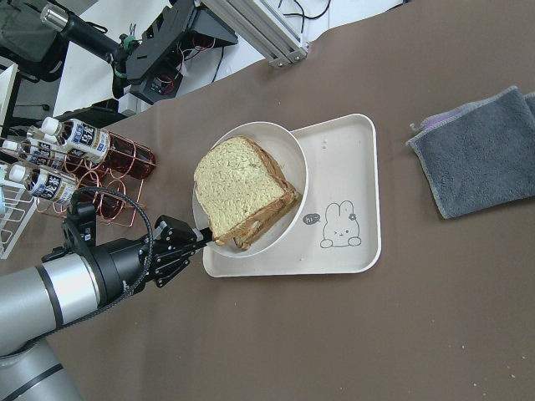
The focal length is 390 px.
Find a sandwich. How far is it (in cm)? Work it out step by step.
Location: (244, 192)
Edge pixels: (204, 156), (269, 227)
Size in the image = √((269 - 204)² + (227 - 156)²) = 96 px
Physical size ≈ 14.4 cm
Depth = focal length · physical size / size in the image = 390 · 14.4 / 96 = 58.5 cm
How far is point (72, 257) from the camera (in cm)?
42.9
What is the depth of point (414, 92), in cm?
50.8
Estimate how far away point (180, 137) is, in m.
0.79
